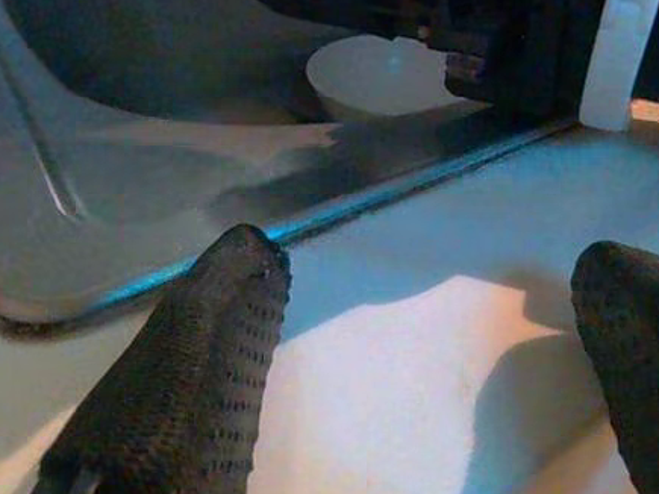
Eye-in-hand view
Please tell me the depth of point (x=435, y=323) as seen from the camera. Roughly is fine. 11 cm
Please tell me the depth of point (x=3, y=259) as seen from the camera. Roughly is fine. 13 cm
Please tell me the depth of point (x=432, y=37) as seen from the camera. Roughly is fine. 14 cm
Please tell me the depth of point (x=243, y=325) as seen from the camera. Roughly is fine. 8 cm
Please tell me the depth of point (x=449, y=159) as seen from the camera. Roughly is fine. 15 cm
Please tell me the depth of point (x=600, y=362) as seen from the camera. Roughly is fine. 9 cm
